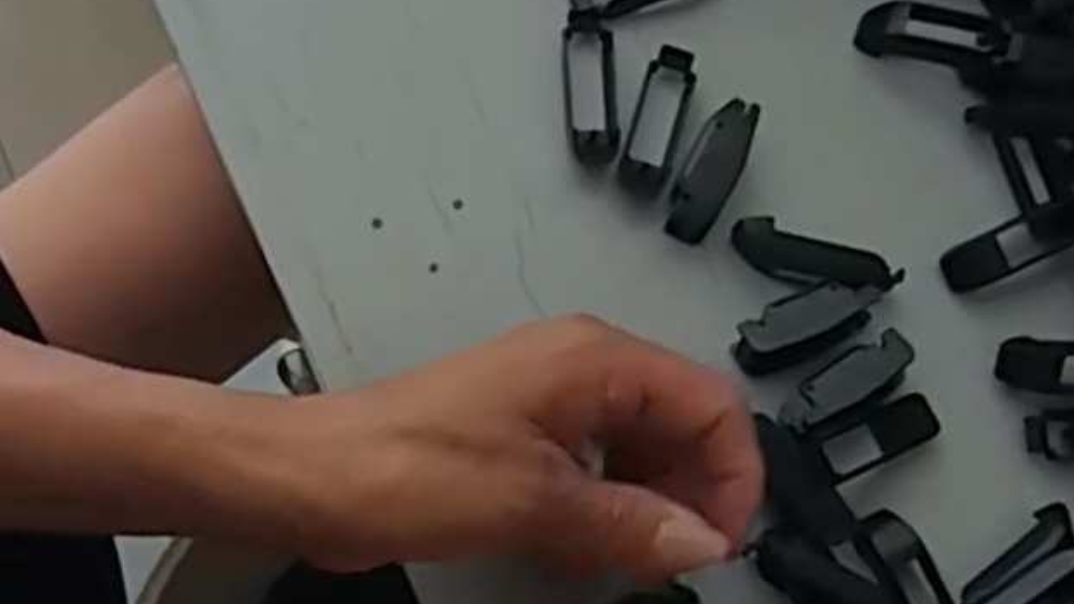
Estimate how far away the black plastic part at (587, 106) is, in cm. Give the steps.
Edge pixels: (585, 22), (595, 172)
Physical span: about 4.9 cm
Span in the image = sqrt((595 - 585)^2 + (172 - 22)^2) = 150 px
Focal length: about 1180 px
Depth = focal length * physical span / span in the image = 1180 * 4.9 / 150 = 38.5 cm
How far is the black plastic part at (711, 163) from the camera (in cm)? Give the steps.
Edge pixels: (746, 101), (676, 241)
Physical span: about 5.1 cm
Span in the image = sqrt((746 - 676)^2 + (241 - 101)^2) = 157 px
Depth = focal length * physical span / span in the image = 1180 * 5.1 / 157 = 38.3 cm
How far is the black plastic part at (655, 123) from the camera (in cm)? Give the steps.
Edge pixels: (679, 48), (635, 198)
Physical span: about 5.2 cm
Span in the image = sqrt((679 - 635)^2 + (198 - 48)^2) = 156 px
Depth = focal length * physical span / span in the image = 1180 * 5.2 / 156 = 39.3 cm
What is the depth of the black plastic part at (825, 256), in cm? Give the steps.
Edge pixels: (730, 233), (893, 287)
Physical span: about 5.6 cm
Span in the image = sqrt((893 - 730)^2 + (287 - 233)^2) = 172 px
Depth = focal length * physical span / span in the image = 1180 * 5.6 / 172 = 38.4 cm
